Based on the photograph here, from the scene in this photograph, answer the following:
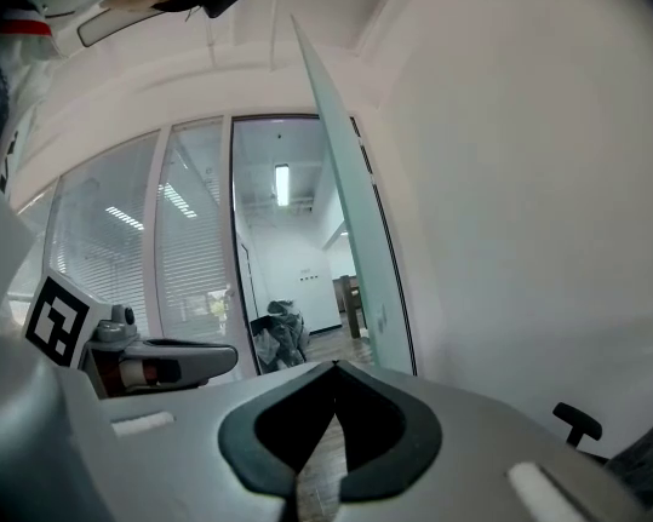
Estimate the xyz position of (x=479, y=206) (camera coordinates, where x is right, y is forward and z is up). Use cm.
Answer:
(70.6, 68.1, 26.8)

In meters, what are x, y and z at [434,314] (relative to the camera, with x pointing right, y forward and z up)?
(0.659, 0.981, -0.323)

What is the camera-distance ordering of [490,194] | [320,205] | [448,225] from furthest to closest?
[320,205] > [448,225] > [490,194]

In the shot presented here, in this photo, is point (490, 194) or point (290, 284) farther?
point (290, 284)

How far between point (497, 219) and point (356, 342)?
2.841 metres

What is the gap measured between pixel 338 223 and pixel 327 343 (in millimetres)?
2170

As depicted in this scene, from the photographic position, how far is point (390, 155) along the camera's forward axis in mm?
1141

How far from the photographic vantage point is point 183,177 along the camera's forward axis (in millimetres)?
819

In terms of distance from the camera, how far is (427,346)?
0.934 metres

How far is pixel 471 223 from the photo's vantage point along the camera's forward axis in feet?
2.403

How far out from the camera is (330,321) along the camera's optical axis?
13.591 feet

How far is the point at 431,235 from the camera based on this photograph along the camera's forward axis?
0.998 meters

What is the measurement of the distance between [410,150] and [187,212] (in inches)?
52.90

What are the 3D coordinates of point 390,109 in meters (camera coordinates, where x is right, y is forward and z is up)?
(0.448, 1.090, 1.122)

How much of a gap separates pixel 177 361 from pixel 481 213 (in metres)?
1.055

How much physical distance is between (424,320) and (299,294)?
3.393 m

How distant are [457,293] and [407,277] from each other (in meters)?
0.297

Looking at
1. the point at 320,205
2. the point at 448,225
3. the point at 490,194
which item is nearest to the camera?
the point at 490,194

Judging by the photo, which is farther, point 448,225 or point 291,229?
point 291,229

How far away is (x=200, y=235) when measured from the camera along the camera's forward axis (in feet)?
2.622

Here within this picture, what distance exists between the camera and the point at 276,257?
163.97 inches

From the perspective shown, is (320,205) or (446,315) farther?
(320,205)

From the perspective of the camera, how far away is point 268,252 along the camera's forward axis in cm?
414.5
